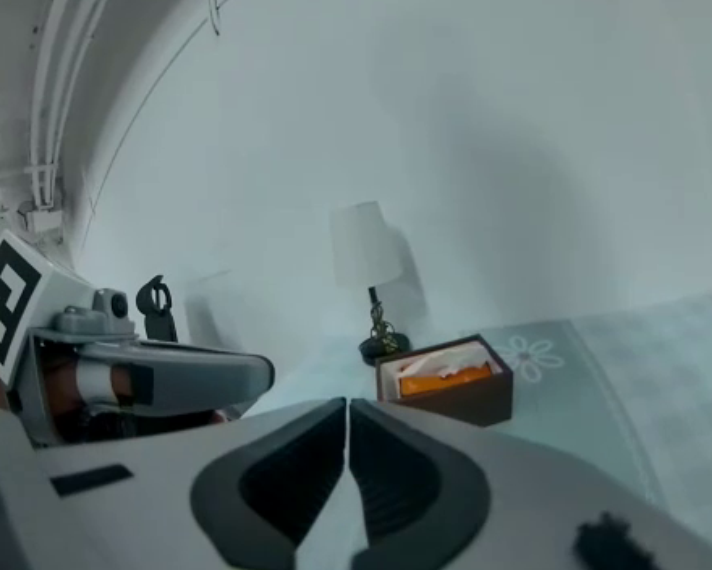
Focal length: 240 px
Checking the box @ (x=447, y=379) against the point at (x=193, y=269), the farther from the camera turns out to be the point at (x=193, y=269).
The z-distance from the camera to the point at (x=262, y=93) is 24.9 in.
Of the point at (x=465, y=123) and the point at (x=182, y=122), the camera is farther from the point at (x=182, y=122).
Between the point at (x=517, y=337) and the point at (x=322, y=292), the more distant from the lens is the point at (x=322, y=292).
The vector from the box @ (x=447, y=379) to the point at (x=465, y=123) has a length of 21.3 in.
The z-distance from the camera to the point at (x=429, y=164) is 21.2 in.
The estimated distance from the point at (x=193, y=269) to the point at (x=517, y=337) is 50.9 in.
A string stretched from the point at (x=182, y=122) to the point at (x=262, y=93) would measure 20.0 in.
